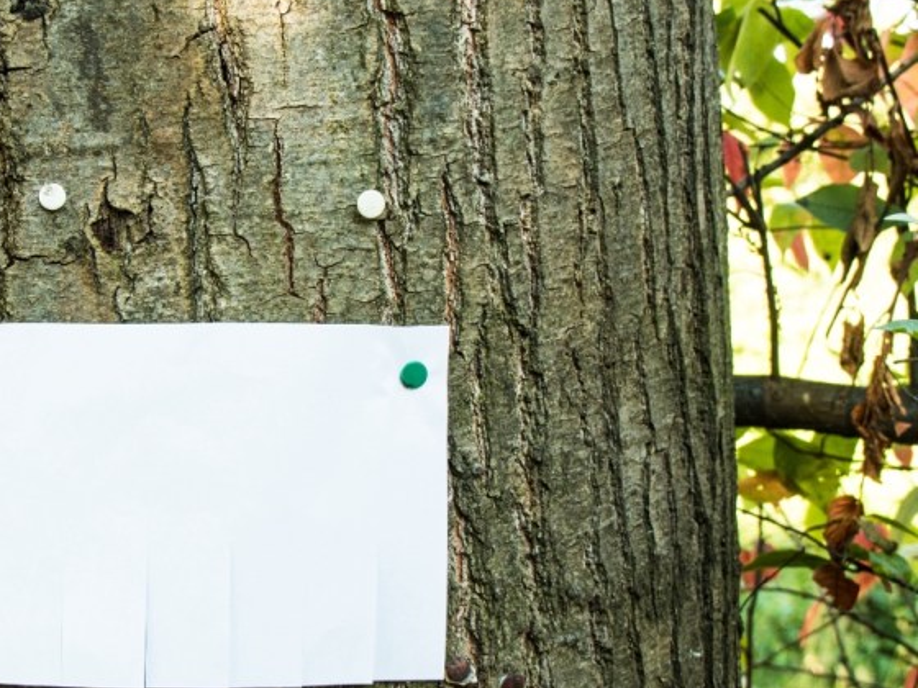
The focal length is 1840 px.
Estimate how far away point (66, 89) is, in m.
0.62
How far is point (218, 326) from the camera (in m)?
0.63
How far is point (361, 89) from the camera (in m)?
0.63
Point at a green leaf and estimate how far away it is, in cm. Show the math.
Pixel: (784, 561)
Opposite edges: (741, 565), (830, 561)
Apparent span = sqrt((830 - 741)^2 + (565 - 561)^2) = 89 px
True span ≈ 4.3 cm
Depth = focal length * true span / apparent span = 1840 * 4.3 / 89 = 88.9 cm
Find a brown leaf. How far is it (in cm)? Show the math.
Pixel: (877, 415)
Opposite edges: (872, 479), (884, 343)
Apparent span = sqrt((884 - 872)^2 + (479 - 343)^2) = 137 px
True span ≈ 6.1 cm
Depth = focal length * true span / apparent span = 1840 * 6.1 / 137 = 81.9 cm
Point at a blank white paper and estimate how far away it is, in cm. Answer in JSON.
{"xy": [174, 503], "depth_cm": 63.4}
